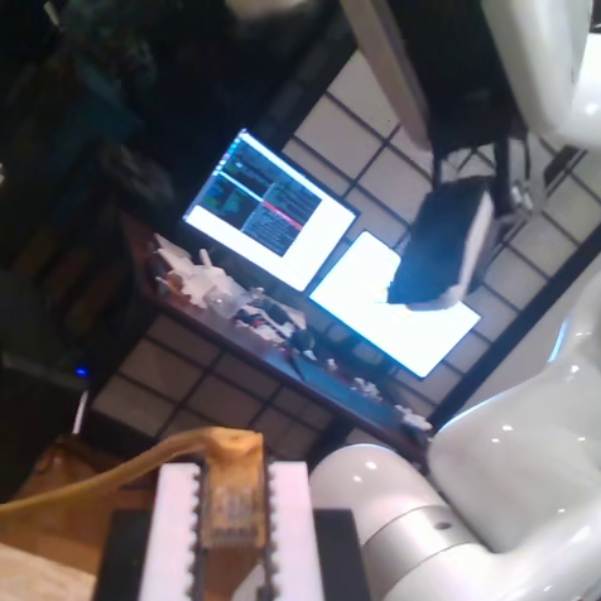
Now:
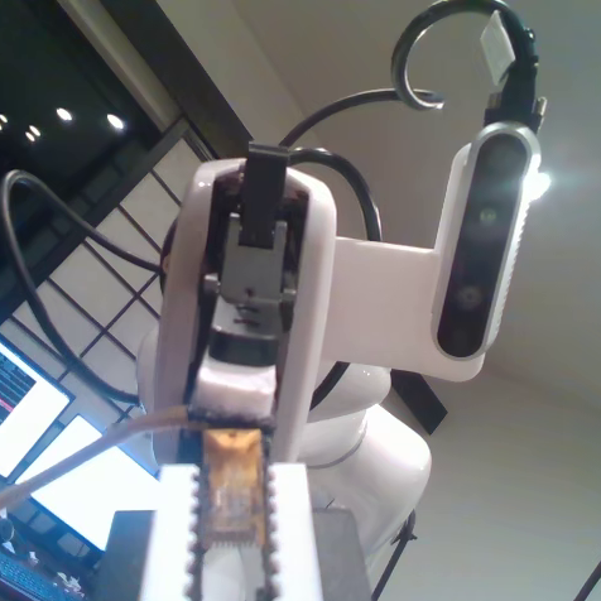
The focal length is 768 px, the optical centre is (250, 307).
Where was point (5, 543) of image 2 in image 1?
[306, 351]
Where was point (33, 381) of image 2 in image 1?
[319, 200]
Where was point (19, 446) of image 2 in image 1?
[311, 263]
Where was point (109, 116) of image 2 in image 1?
out of view
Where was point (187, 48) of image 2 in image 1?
out of view
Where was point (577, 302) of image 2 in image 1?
out of view
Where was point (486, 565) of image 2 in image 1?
out of view
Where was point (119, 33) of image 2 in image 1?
out of view
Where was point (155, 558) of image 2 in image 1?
on the gripper
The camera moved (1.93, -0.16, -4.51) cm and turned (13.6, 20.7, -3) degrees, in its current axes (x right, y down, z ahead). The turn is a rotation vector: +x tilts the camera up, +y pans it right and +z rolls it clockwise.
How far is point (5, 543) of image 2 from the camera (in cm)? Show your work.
Same point in image 1: (306, 351)
Lens distortion: small
Corrected for the turn = (306, 351) rotated by (-13.6, -20.7, 3) degrees = (9, 543)
Disparity in x = 9 - 5 = 4 px, too small to triangulate
Depth ≈ 254.9 cm
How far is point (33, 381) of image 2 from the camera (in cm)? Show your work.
Same point in image 1: (319, 200)
Lens distortion: small
Corrected for the turn = (319, 200) rotated by (-13.6, -20.7, 3) degrees = (36, 381)
Disparity in x = 36 - 33 = 3 px, too small to triangulate
Depth ≈ 276.5 cm
